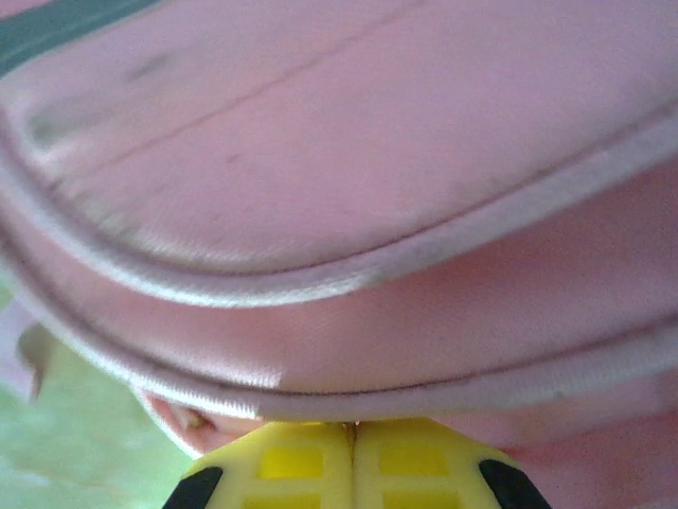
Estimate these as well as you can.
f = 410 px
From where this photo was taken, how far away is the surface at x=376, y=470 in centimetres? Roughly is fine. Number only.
6
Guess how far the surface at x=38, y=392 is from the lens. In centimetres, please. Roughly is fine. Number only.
21
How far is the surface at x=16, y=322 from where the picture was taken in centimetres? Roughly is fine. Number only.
21
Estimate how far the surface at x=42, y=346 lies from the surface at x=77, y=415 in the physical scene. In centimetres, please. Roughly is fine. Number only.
4
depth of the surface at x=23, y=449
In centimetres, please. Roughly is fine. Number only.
21
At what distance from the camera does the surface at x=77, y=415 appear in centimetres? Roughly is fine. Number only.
20
